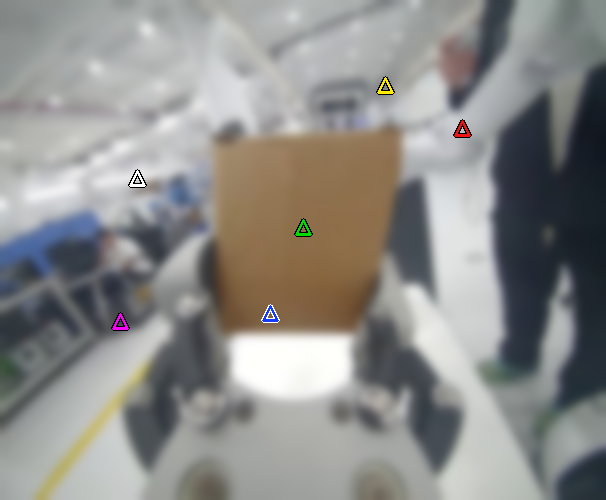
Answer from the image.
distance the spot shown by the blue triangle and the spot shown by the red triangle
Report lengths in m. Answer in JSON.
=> {"estimate_m": 0.57}
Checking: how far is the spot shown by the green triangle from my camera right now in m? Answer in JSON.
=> {"estimate_m": 0.10}
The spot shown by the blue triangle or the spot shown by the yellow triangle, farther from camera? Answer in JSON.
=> {"estimate": "spot shown by the yellow triangle"}
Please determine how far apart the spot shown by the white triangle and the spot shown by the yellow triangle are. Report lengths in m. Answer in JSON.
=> {"estimate_m": 8.02}
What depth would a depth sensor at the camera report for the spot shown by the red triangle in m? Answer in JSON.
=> {"estimate_m": 0.45}
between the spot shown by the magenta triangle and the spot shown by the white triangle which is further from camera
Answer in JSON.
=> {"estimate": "spot shown by the white triangle"}
